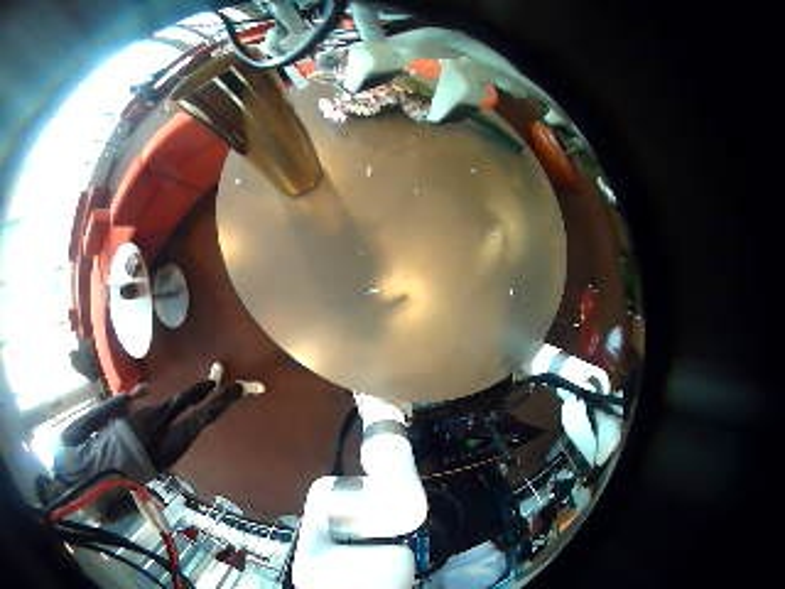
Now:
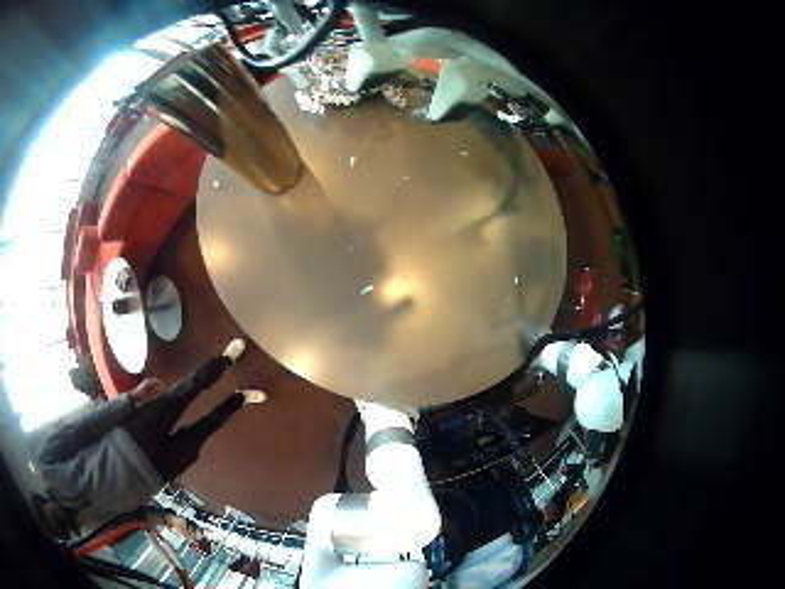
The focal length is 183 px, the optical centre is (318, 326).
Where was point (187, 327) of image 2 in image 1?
[192, 316]
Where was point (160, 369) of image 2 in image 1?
[163, 356]
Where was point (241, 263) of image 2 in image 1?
[258, 260]
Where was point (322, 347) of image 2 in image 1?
[326, 342]
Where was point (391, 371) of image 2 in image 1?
[389, 367]
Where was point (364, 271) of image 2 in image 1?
[371, 273]
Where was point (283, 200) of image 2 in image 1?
[301, 202]
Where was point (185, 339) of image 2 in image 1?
[189, 328]
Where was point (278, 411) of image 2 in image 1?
[276, 403]
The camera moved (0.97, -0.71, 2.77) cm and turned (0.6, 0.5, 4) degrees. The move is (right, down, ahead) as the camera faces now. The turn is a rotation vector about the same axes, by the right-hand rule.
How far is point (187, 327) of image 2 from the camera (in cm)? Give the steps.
Match in image 1: (192, 316)
Lens distortion: too large to triangulate
Estimated depth ~ 140.9 cm
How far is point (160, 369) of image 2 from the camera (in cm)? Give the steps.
Match in image 1: (163, 356)
Lens distortion: too large to triangulate
Estimated depth ~ 162.8 cm
